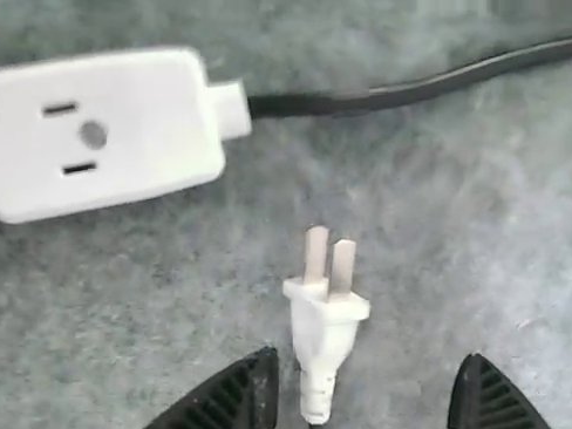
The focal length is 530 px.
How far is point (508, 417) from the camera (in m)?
0.105
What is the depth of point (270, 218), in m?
0.138
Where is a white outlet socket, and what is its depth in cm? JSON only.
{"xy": [90, 114], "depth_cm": 10.7}
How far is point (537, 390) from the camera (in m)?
0.167
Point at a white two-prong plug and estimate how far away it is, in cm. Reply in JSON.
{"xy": [322, 317], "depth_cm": 13.2}
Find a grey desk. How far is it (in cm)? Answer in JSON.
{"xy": [546, 235], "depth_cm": 15.5}
